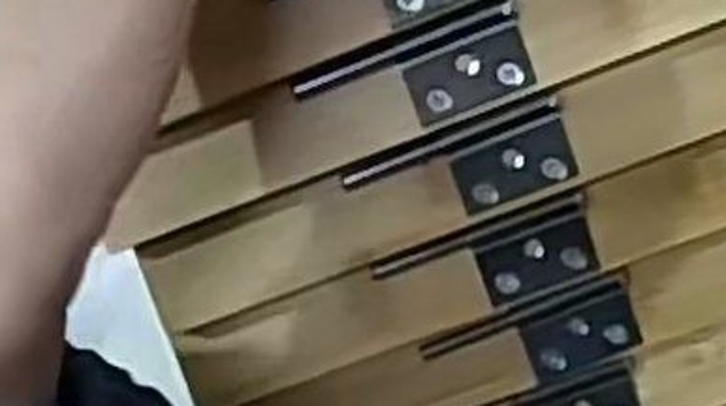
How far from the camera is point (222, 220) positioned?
33.2 centimetres

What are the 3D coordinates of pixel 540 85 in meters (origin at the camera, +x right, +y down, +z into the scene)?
(0.043, -0.029, 0.328)

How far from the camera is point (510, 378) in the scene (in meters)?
0.368

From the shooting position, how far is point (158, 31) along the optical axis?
21.4 cm

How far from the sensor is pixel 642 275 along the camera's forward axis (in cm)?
36.4

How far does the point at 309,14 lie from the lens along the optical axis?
31.2 cm

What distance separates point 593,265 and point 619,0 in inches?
2.76

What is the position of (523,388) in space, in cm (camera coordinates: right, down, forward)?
(4.3, 5.0, 36.9)

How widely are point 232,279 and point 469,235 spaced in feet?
0.201

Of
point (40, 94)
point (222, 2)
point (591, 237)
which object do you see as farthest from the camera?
point (591, 237)

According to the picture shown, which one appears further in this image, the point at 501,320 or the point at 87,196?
the point at 501,320

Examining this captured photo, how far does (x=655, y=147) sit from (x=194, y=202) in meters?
0.116

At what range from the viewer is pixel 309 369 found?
358mm

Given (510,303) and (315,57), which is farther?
(510,303)

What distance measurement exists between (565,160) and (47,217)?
162 mm

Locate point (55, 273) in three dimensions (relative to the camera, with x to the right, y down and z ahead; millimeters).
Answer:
(-51, 12, 219)

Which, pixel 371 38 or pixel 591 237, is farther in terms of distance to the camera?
pixel 591 237

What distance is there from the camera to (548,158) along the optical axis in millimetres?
338

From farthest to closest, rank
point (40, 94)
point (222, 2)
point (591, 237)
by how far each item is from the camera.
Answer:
point (591, 237) > point (222, 2) > point (40, 94)

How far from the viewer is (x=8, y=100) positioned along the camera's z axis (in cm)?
20.4

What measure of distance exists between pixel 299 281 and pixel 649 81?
101 mm

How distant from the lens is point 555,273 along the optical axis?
13.92 inches
